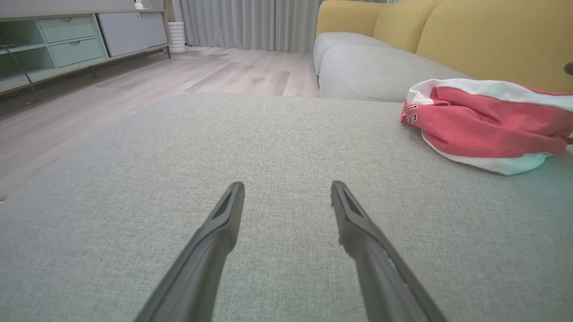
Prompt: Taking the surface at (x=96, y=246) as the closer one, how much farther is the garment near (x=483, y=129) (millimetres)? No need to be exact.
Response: 64

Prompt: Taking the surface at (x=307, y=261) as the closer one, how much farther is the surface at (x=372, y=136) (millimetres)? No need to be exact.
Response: 128

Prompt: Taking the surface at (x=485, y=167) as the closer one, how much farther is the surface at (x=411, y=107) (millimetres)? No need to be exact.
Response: 42

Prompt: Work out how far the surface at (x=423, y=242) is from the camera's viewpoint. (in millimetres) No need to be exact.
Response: 171

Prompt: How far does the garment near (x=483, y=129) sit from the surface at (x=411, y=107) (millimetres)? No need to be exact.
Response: 78

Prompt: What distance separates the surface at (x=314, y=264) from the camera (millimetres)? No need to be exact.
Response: 157

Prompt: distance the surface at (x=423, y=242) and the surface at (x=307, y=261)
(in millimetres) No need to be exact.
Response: 94

